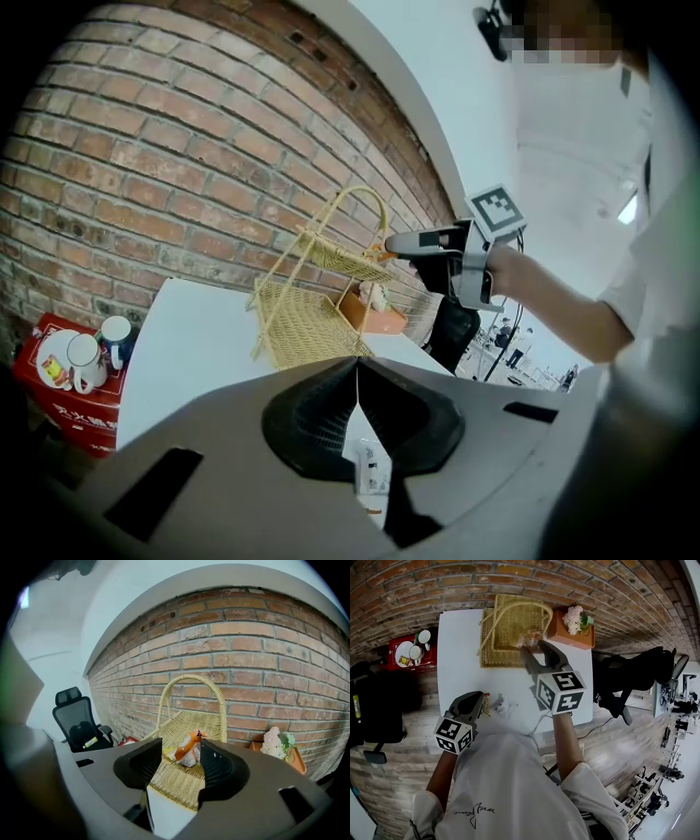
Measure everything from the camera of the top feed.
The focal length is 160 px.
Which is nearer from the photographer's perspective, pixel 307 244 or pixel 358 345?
pixel 307 244

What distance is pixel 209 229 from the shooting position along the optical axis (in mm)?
280

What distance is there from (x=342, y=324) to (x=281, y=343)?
0.172m

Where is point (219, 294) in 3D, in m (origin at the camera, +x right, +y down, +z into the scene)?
(-0.311, 0.038, 0.322)

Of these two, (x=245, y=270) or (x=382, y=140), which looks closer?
(x=245, y=270)

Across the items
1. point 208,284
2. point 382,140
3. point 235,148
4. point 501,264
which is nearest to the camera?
point 501,264

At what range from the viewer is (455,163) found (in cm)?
46.1

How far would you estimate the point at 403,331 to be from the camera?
1.214 meters

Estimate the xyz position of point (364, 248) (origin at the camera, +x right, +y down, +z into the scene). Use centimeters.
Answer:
(3.8, -10.2, 57.7)

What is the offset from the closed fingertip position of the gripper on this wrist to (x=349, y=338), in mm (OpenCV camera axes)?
(-14, 92, 269)

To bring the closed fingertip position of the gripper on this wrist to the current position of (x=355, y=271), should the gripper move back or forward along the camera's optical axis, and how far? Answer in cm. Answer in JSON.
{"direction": "forward", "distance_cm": 14.0}

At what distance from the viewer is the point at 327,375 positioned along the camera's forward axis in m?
0.078

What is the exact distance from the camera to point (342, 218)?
476mm

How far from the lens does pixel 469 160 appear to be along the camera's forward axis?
1.665 ft

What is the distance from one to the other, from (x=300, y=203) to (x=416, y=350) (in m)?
0.644

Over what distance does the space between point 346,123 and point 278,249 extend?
37.9cm

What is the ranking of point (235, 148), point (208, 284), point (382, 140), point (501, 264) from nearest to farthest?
point (501, 264) < point (235, 148) < point (208, 284) < point (382, 140)

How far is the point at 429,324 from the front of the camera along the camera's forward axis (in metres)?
1.579

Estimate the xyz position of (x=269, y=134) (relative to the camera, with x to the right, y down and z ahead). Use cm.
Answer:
(-18.0, -30.6, 26.2)

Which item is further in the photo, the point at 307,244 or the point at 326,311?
the point at 326,311

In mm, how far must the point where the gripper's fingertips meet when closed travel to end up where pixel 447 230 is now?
183

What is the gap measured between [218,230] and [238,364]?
0.278 m

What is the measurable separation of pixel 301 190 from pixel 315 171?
0.058m

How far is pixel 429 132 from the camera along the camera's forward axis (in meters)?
0.391

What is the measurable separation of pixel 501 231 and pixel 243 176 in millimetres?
451

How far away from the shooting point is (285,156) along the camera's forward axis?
30.9 cm

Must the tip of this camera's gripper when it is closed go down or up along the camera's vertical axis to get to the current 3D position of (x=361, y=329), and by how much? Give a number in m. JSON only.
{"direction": "down", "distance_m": 0.068}
